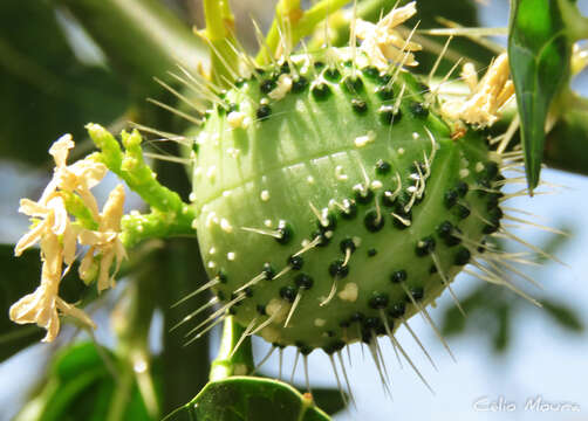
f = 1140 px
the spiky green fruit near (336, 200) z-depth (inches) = 3
